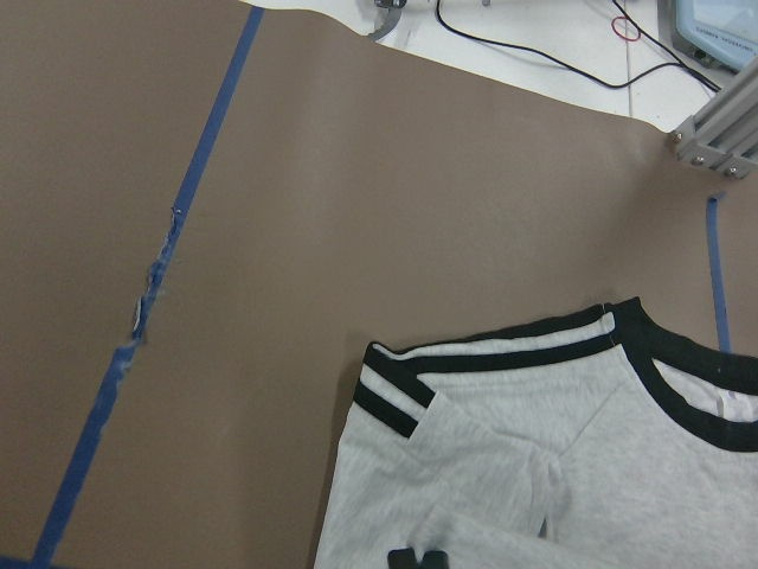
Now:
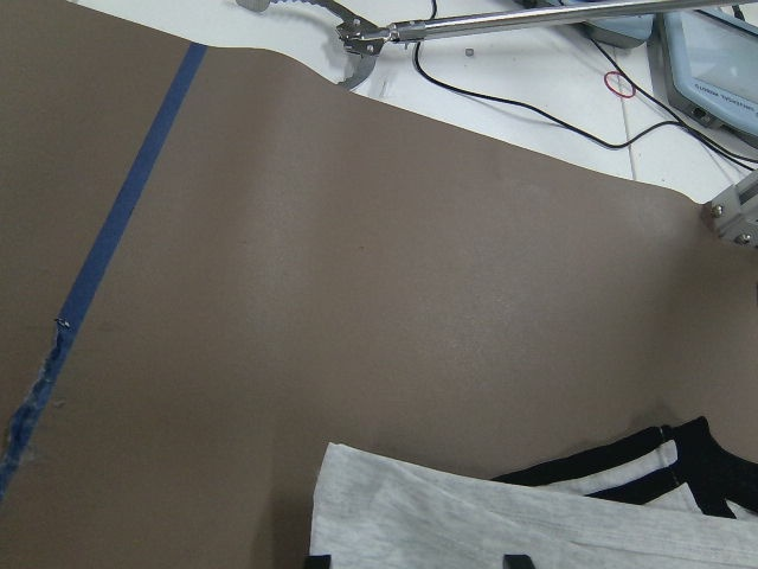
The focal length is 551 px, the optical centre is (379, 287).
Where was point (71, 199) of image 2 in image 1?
[174, 127]
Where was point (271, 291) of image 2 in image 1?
[316, 193]
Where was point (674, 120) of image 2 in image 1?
[675, 61]
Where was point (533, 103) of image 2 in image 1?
[542, 49]
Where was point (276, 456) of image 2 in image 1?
[320, 302]
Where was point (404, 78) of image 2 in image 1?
[426, 28]
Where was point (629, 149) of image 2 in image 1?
[628, 89]
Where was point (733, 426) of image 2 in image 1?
[667, 303]
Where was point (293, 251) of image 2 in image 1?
[331, 166]
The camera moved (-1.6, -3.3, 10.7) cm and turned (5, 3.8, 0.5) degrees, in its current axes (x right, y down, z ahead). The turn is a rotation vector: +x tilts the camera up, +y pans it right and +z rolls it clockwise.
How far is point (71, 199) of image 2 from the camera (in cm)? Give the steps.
Same point in image 1: (174, 127)
Lens distortion: small
Without the rotation = (174, 127) rotated by (-5, -3.8, -0.5) degrees = (135, 176)
Disparity in x = 135 - 71 = 64 px
Pixels from centre = 135 - 379 = -244 px
Depth = (focal length * move right - pixels from centre * move ahead) / disparity = (551 * (-1.6) - (-244) * 10.7) / 64 = (-881.6 - (-2610.8)) / 64 = 1729.2 / 64 = 27.0 cm
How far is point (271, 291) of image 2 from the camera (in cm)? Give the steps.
Same point in image 1: (316, 193)
Lens distortion: small
Without the rotation = (316, 193) rotated by (-5, -3.8, -0.5) degrees = (279, 242)
Disparity in y = 242 - 291 = -49 px
Pixels from centre = 242 - 287 = -45 px
Depth = (focal length * move down - pixels from centre * move ahead) / disparity = (551 * (-3.3) - (-45) * 10.7) / (-49) = (-1818.3 - (-481.5)) / (-49) = -1336.8 / (-49) = 27.3 cm
